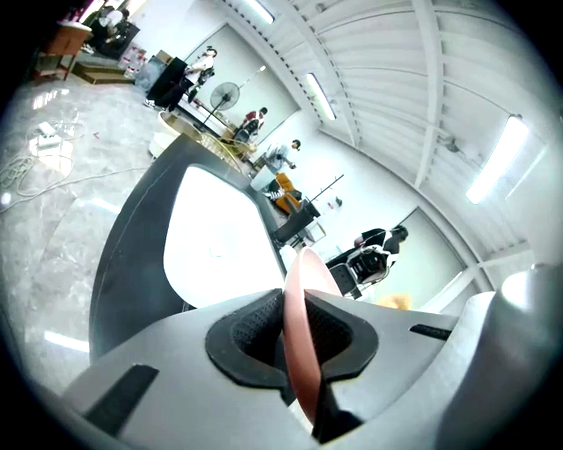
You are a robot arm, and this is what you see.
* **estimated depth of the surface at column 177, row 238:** 19 cm
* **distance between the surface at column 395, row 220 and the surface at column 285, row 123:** 412 cm
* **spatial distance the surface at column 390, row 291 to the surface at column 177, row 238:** 310 cm
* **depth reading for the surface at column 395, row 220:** 227 cm
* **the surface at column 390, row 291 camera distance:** 201 cm
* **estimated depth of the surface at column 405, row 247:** 207 cm
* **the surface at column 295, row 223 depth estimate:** 45 cm
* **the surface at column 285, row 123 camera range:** 370 cm
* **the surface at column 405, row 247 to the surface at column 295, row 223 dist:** 286 cm
